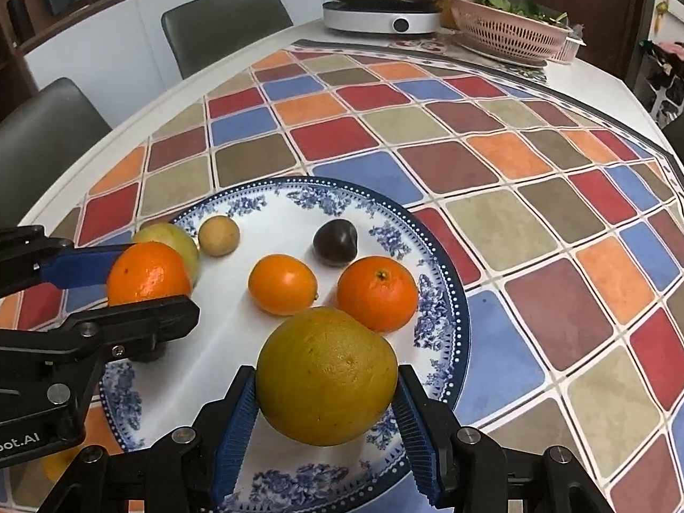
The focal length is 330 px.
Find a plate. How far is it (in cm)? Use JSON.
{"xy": [289, 483], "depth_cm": 12.6}
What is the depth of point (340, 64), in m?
0.406
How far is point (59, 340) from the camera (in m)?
0.074
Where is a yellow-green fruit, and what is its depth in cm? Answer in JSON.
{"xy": [324, 373], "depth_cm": 9.6}
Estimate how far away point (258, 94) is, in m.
0.361
